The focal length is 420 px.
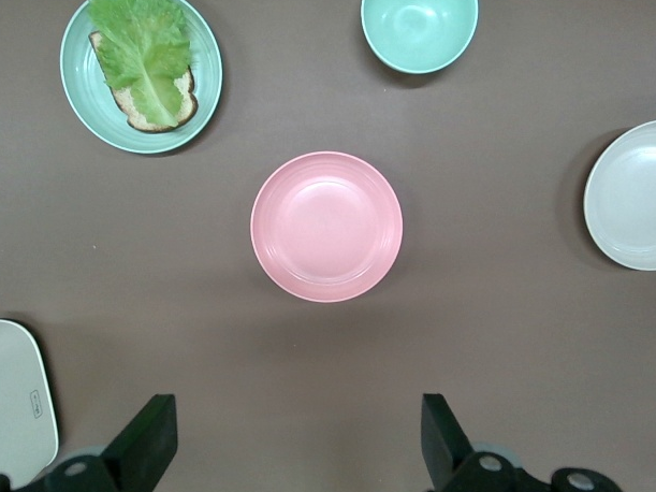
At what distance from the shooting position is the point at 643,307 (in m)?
0.581

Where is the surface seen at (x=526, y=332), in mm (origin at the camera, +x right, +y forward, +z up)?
(281, 586, -122)

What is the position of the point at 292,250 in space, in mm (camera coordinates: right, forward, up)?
(-48, 562, -6)

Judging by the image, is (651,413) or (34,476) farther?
(651,413)

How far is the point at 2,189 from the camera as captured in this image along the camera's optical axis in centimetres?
55.3

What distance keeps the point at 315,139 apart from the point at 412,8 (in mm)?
201

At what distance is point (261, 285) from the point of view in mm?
577

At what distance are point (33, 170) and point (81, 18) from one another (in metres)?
0.204

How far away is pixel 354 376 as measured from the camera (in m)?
0.596

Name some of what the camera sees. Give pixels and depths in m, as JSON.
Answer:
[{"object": "pink plate", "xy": [326, 227], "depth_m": 0.559}, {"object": "beige plate", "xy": [633, 194], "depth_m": 0.545}]

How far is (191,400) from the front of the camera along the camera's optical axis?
60.2cm

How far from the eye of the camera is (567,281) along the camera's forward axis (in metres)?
0.575

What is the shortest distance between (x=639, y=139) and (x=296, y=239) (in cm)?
46.1

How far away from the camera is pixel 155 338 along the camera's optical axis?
0.588 m

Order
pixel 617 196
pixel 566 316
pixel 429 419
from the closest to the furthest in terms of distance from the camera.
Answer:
1. pixel 429 419
2. pixel 617 196
3. pixel 566 316

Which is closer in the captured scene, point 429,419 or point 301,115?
point 429,419

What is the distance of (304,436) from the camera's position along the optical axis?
611 millimetres

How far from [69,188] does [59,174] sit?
2.2cm
